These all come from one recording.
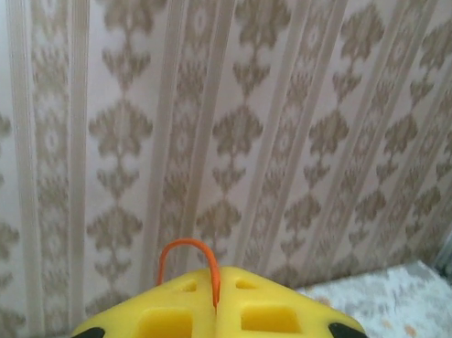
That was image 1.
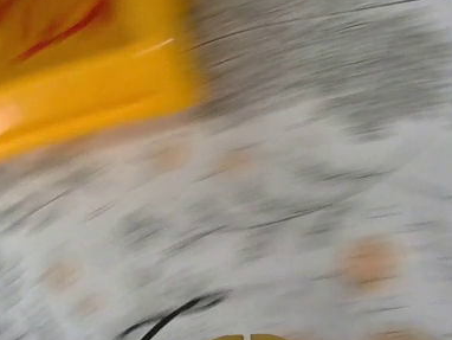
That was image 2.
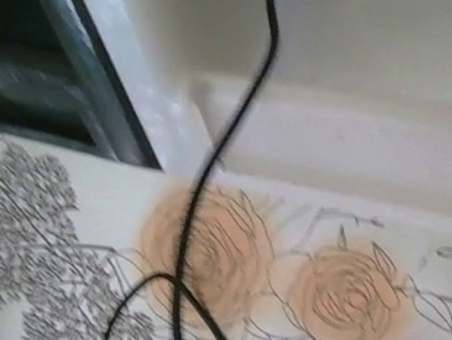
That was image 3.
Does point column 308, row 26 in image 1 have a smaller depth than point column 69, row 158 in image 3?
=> No.
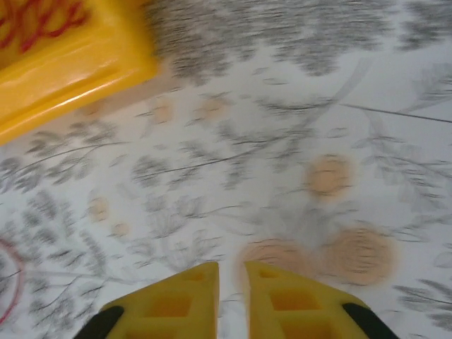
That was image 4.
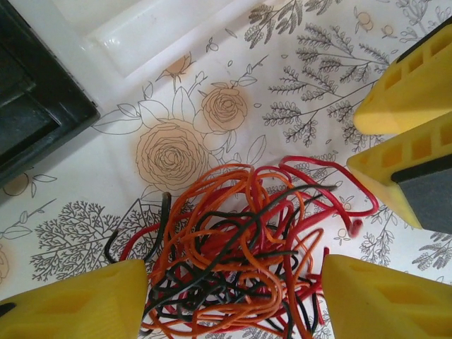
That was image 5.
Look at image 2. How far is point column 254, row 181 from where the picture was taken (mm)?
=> ~190 millimetres.
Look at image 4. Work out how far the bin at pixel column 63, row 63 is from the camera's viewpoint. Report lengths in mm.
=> ~119 millimetres.
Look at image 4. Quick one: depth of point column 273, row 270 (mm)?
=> ~83 millimetres.
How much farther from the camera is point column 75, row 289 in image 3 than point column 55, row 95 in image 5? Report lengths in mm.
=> 76 millimetres.
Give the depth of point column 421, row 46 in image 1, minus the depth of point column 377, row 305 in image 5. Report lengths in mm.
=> 428 millimetres.
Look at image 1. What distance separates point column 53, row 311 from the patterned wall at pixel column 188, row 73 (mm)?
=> ~356 millimetres.
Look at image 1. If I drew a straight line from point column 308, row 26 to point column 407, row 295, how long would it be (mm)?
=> ~540 millimetres.
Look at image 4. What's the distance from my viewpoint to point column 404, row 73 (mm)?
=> ~120 millimetres.
